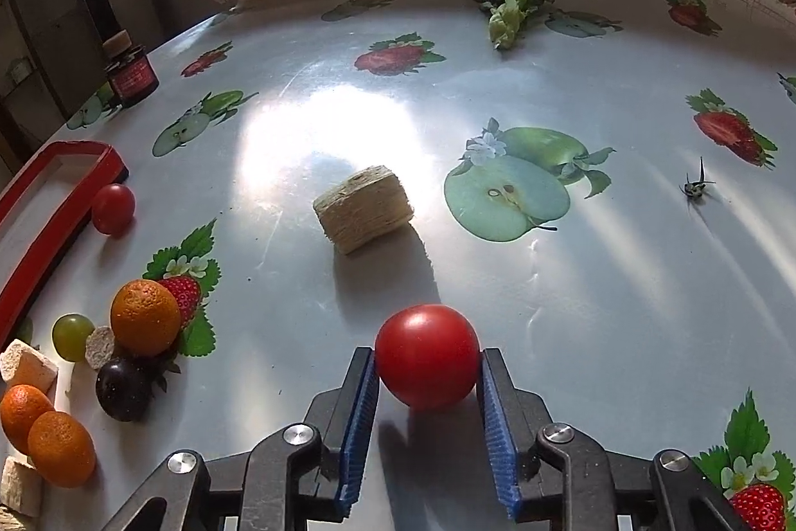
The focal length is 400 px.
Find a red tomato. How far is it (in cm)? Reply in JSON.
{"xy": [428, 355], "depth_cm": 10.7}
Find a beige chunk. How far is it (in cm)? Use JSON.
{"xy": [363, 207], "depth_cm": 15.9}
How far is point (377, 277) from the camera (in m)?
0.164
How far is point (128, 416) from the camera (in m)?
0.121
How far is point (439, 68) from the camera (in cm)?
27.3
